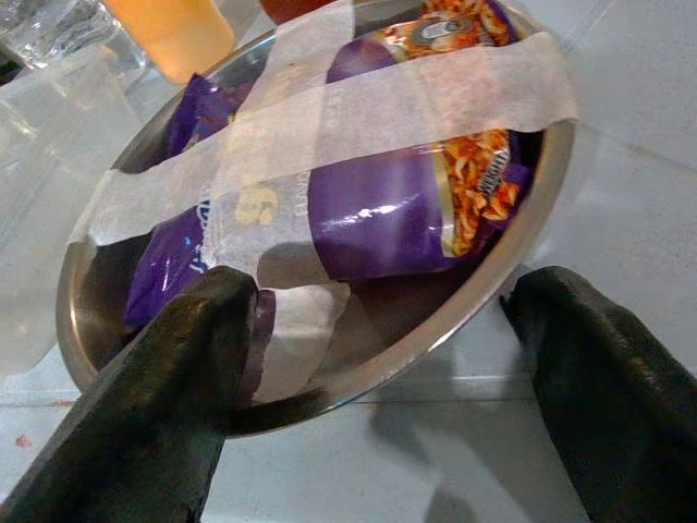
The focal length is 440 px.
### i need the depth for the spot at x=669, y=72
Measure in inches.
5.0 inches

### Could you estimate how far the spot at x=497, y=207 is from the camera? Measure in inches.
3.7 inches

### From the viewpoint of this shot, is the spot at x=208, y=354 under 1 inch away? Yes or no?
No

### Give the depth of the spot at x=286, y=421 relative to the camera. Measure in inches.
3.4 inches

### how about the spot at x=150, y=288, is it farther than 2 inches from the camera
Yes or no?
Yes

